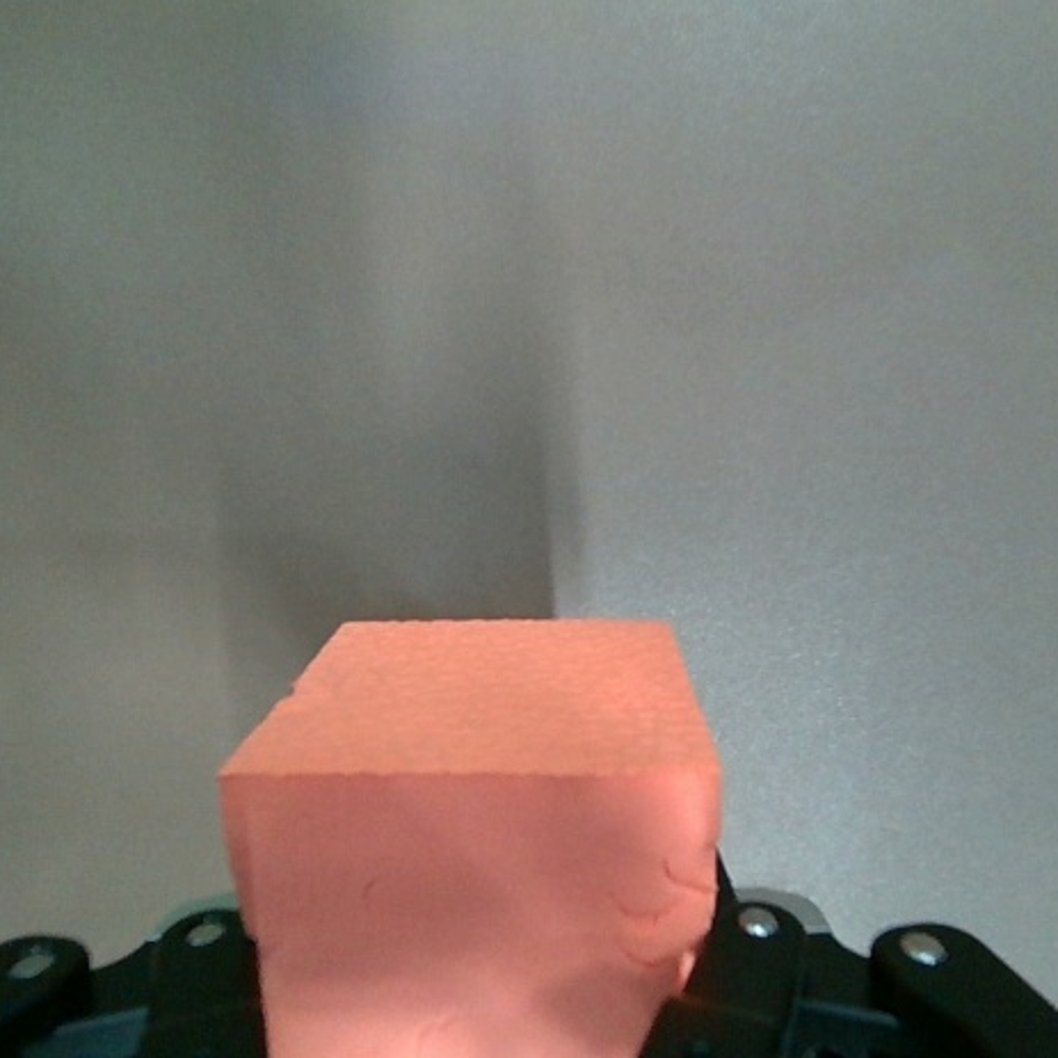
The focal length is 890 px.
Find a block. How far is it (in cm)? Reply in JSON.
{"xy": [476, 805], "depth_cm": 10.7}
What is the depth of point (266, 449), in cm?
21.9
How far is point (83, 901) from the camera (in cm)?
22.4
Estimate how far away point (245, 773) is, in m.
0.106
